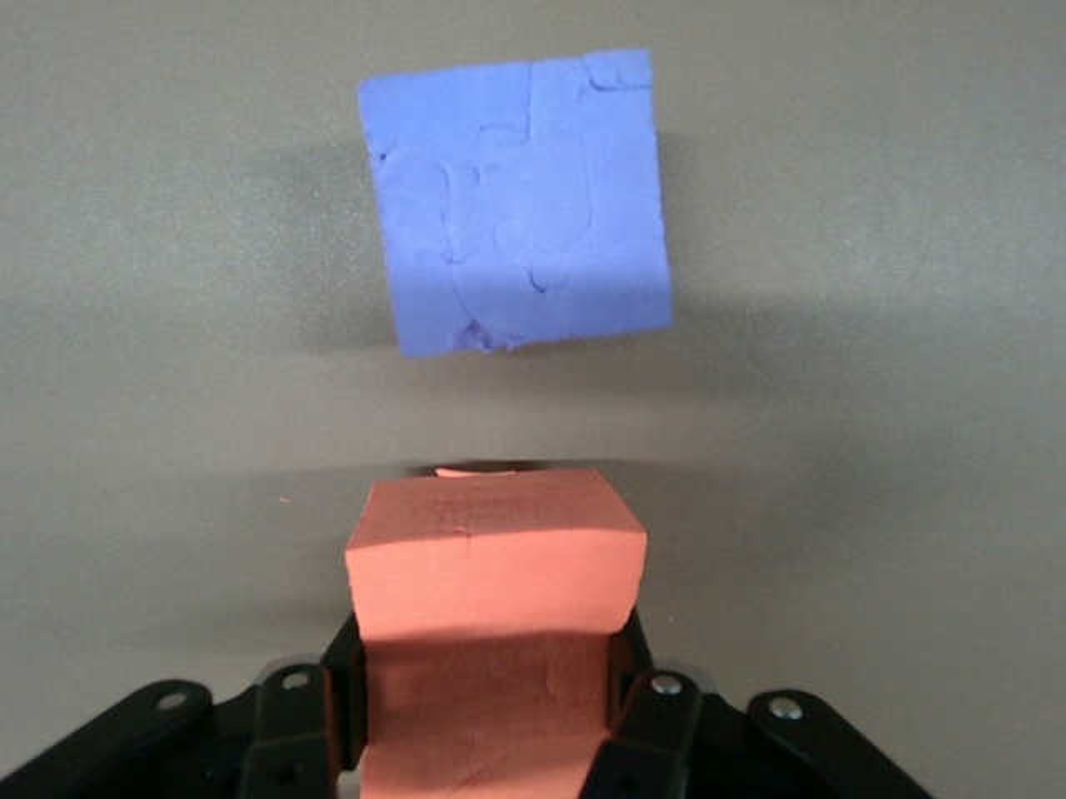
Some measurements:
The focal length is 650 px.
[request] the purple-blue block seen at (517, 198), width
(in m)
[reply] 0.060 m
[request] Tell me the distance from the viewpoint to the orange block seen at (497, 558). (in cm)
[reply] 12.9 cm
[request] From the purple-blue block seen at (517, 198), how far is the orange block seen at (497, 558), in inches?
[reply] 3.0 in
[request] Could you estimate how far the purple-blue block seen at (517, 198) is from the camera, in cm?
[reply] 13.8 cm
